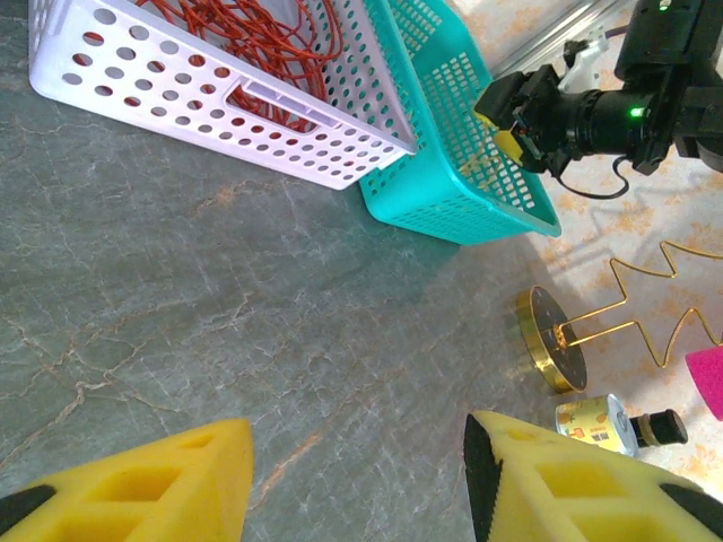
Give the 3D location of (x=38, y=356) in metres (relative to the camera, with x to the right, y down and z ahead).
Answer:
(-0.133, 0.035, 0.185)

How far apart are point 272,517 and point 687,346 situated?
0.641 metres

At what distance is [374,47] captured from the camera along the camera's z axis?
1.287 feet

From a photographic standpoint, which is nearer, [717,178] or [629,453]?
[629,453]

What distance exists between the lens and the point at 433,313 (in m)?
0.433

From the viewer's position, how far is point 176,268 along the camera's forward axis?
9.86 inches

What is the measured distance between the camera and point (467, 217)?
431 mm

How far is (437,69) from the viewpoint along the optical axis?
0.628m

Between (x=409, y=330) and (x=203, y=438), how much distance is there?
321 millimetres

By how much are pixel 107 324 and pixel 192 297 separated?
49 mm

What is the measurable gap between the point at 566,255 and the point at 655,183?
0.164 meters

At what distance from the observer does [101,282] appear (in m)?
0.216

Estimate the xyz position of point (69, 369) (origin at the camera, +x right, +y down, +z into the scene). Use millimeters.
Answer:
(-124, 42, 191)

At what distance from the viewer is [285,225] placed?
332 mm

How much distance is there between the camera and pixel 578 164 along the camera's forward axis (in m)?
0.734

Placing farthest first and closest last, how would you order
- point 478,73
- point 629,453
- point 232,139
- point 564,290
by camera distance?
1. point 564,290
2. point 478,73
3. point 629,453
4. point 232,139

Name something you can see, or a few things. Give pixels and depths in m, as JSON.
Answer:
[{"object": "table", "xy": [171, 283], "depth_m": 0.243}]

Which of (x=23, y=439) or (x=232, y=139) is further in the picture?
(x=232, y=139)
